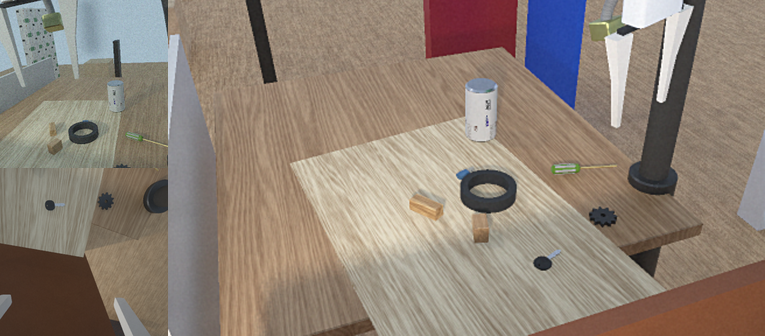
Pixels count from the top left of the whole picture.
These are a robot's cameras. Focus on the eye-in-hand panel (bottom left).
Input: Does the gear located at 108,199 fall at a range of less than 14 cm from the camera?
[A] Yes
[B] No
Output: [B] No
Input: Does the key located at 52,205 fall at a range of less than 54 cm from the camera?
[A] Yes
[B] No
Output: [A] Yes
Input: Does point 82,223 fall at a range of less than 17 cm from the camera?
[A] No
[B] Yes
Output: [A] No
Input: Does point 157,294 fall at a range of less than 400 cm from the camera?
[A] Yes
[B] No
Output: [A] Yes
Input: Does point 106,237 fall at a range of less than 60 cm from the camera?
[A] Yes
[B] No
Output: [B] No
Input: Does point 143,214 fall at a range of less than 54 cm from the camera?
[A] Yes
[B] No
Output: [A] Yes
